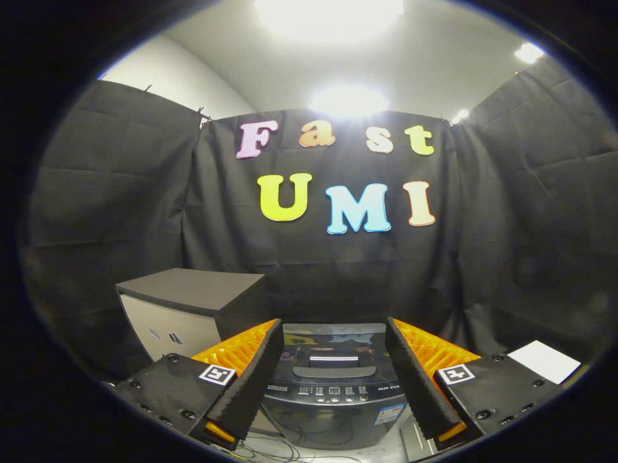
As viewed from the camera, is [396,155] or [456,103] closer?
[396,155]

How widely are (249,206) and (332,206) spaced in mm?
473

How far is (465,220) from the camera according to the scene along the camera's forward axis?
0.948 m

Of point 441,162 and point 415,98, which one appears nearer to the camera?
point 441,162

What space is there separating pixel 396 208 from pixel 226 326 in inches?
41.86

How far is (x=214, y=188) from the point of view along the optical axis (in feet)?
3.768

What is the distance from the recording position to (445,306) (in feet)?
3.232

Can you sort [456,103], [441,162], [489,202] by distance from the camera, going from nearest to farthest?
[489,202] < [441,162] < [456,103]

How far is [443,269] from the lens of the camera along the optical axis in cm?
102.7

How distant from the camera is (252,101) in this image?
2676mm

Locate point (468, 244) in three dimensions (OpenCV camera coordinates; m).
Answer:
(0.847, 0.069, 0.893)

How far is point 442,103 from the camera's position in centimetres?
207.6

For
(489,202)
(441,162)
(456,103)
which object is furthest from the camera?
(456,103)

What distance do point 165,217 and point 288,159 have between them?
2.667 ft

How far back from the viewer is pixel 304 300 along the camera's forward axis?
3.616 ft

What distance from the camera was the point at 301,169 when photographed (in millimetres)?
1201

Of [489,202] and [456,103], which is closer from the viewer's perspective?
[489,202]

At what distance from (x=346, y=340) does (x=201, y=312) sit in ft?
1.372

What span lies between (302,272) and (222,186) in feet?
2.470

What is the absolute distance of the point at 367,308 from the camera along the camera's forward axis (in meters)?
1.063

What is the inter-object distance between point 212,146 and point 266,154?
0.401 m

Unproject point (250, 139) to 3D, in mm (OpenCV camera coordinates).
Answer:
(-407, -690, 1233)

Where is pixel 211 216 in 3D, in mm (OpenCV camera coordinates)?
(-564, -103, 1119)
